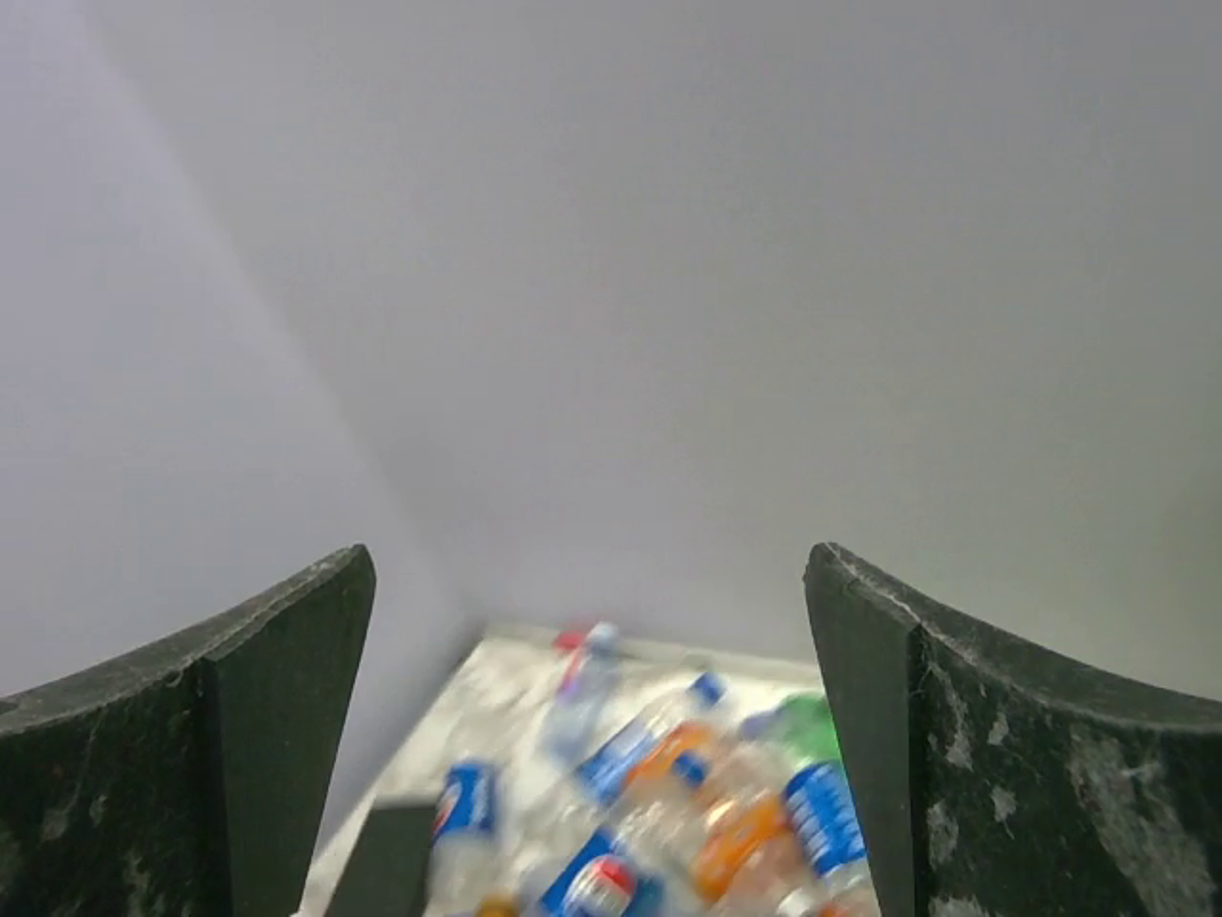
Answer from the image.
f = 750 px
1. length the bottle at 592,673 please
172 millimeters
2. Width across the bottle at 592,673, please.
58 millimeters
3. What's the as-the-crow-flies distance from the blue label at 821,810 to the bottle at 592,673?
368 millimeters
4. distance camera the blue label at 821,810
576 millimeters
